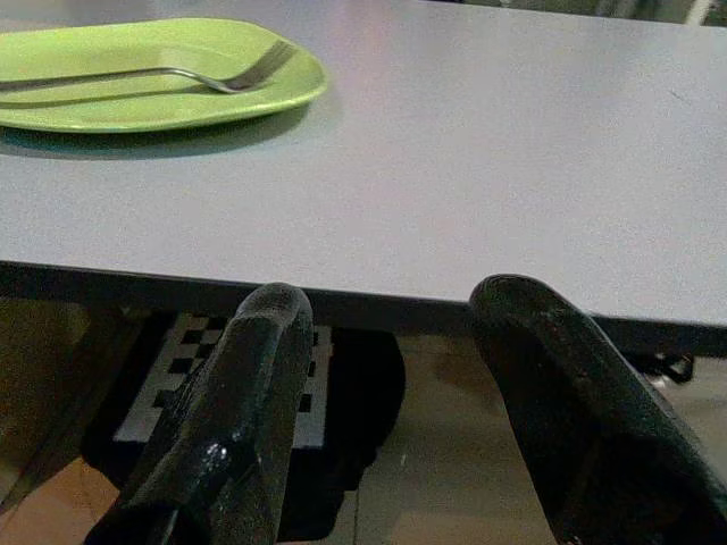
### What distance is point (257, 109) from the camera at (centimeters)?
22.3 centimeters

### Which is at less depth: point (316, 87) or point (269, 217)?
Point (269, 217)

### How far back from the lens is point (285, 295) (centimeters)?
9.5 centimeters

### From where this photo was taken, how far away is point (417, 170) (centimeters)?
21.1 centimeters

